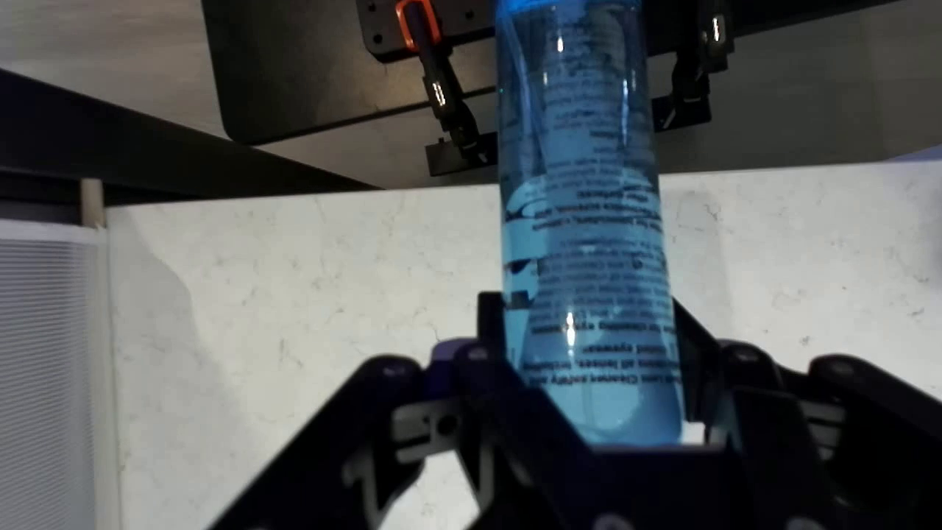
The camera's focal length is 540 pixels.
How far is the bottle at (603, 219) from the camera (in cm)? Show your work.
Actual size ~ 4.2 cm
Endpoints: (502, 228), (660, 215)
Size in pixels = sqrt((660 - 502)**2 + (228 - 215)**2) = 159 px
Distance = focal length * actual size / size in pixels = 540 * 4.2 / 159 = 14.3 cm
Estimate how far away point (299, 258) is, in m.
0.354
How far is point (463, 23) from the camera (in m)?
0.400
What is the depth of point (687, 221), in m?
0.324
